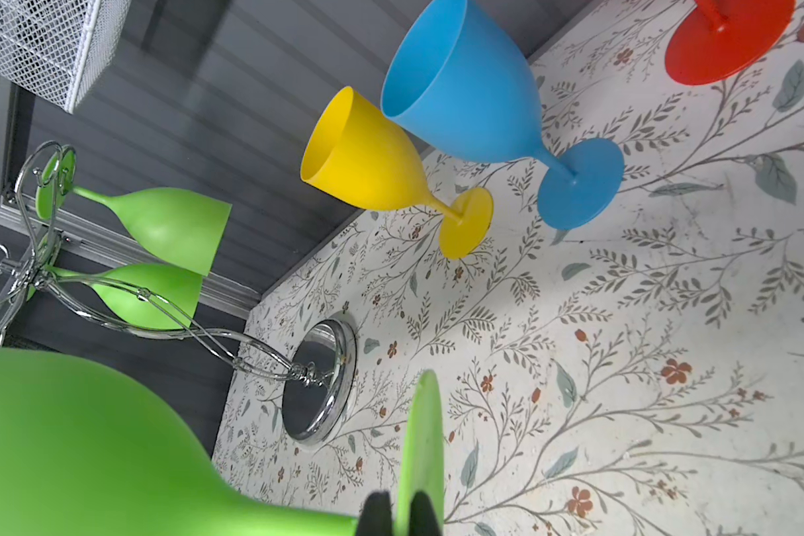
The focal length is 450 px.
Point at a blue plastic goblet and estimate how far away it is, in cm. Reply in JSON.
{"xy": [460, 89], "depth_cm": 25.1}
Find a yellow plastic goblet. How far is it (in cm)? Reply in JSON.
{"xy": [363, 163], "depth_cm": 35.4}
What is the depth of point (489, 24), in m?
0.26
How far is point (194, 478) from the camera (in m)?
0.11
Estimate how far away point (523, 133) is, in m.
0.29
